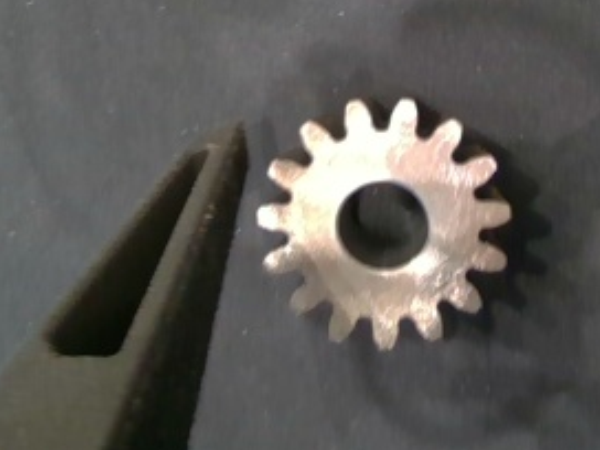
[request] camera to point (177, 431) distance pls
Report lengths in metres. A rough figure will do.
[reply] It's roughly 0.09 m from the lens.
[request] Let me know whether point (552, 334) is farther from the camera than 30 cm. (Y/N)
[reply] N
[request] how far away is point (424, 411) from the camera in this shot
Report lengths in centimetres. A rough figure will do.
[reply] It's 15 cm away.
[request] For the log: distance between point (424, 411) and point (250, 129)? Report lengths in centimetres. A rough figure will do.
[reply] Roughly 7 cm.
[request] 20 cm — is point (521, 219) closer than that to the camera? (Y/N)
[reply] Y
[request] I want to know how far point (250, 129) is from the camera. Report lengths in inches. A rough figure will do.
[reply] Maybe 6 in.
